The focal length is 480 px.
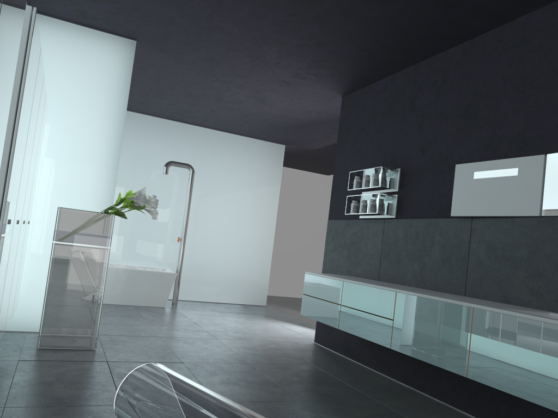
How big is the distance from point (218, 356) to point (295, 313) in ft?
16.8

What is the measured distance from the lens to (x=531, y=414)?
3944 mm

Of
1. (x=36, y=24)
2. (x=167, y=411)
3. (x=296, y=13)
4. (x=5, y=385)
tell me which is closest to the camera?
(x=167, y=411)

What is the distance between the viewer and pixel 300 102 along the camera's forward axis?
314 inches

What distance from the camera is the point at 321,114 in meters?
8.55

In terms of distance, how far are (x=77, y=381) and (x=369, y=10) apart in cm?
440

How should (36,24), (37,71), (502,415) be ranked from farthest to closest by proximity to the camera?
(502,415)
(37,71)
(36,24)

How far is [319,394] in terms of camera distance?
15.1ft

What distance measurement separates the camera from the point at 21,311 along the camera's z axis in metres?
5.66

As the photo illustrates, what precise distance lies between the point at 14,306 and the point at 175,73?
4160 mm

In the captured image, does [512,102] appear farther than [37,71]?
Yes

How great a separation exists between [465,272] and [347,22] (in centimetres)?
285

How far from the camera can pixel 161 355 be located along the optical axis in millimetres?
5354

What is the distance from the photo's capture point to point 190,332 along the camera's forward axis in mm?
6909

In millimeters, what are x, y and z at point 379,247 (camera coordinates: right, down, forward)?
(1264, 357, 6075)

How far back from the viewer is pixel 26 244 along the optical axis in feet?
17.1

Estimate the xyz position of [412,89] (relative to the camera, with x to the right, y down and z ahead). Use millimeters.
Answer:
(1643, -1598, 5932)

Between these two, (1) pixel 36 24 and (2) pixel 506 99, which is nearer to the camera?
(1) pixel 36 24

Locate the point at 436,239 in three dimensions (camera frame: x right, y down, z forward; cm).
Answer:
(169, 22, 519)

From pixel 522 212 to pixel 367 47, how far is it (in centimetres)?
265

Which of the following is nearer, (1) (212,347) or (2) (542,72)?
(2) (542,72)

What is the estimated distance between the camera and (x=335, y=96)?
7.50 metres

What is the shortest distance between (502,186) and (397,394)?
2306 millimetres
